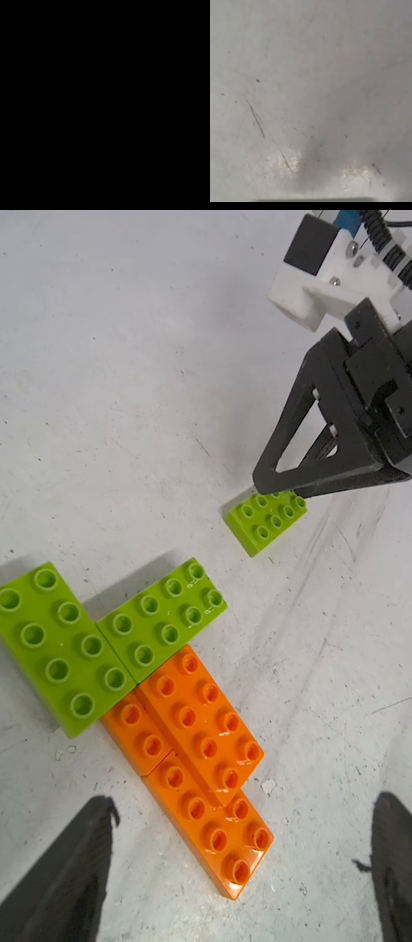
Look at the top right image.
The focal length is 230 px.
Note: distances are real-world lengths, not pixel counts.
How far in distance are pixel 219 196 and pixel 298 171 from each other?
0.056 meters

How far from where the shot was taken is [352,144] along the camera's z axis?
88 millimetres

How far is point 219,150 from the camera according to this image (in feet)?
0.377

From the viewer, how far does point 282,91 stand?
9.2 centimetres

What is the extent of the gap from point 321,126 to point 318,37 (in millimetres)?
32

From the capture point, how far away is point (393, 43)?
0.238 ft

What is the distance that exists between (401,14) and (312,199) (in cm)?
7.9

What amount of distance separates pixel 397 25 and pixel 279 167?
73mm

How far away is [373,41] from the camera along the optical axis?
0.245 ft

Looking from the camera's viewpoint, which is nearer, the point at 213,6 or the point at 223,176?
the point at 213,6

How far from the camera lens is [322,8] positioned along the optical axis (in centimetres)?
7.7

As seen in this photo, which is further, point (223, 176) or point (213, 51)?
point (223, 176)

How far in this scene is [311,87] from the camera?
0.286ft

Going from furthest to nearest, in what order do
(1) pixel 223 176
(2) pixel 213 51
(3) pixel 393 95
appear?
(1) pixel 223 176 > (2) pixel 213 51 > (3) pixel 393 95

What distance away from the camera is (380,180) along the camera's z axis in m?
0.089

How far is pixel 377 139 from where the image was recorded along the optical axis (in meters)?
0.084

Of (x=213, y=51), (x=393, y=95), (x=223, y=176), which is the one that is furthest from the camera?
(x=223, y=176)

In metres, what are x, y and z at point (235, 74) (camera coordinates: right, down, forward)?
(-0.031, -0.010, 0.097)

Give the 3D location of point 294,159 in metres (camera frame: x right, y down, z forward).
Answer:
(-0.007, 0.024, 0.101)

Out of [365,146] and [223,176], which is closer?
[365,146]

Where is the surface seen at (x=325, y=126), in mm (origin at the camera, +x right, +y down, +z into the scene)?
(6, 10, 90)

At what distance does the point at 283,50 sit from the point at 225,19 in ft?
0.083

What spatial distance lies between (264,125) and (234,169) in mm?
33
